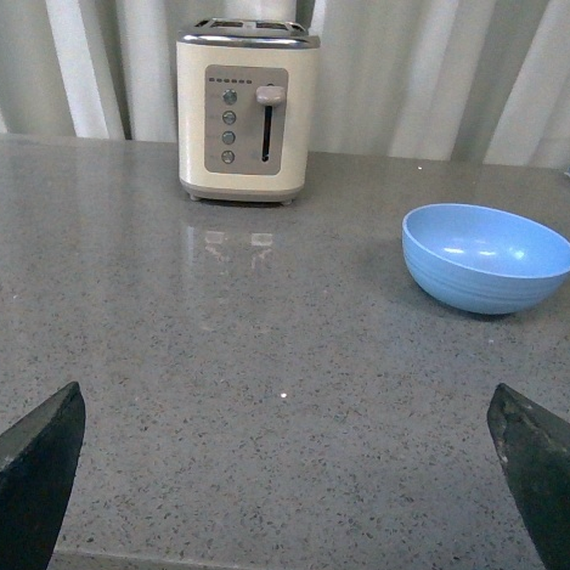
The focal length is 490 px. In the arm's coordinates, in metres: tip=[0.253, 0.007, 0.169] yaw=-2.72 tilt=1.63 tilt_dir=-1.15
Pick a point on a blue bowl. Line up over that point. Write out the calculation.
Blue bowl: at (513, 261)
Going straight down, the gripper lands: below the picture
Gap right in the picture ≈ 0.249 m
Gap up in the picture ≈ 0.326 m
Picture right, in the arm's axes = (cos(yaw), sin(yaw)) = (cos(-2.72), sin(-2.72)) = (-0.912, -0.409)
Picture up, in the arm's axes = (-sin(yaw), cos(yaw)) = (0.409, -0.912)
Move = gap right × picture right + gap up × picture up = 0.249 × (-0.912, -0.409) + 0.326 × (0.409, -0.912) = (-0.094, -0.399) m
New position = tip + move = (0.253, 0.007) + (-0.094, -0.399) = (0.159, -0.392) m
Distance to move = √((-0.094)² + (-0.399)²) = 0.410 m
Lined up before moving (within 0.02 m)? 0.410 ≥ 0.02, so no
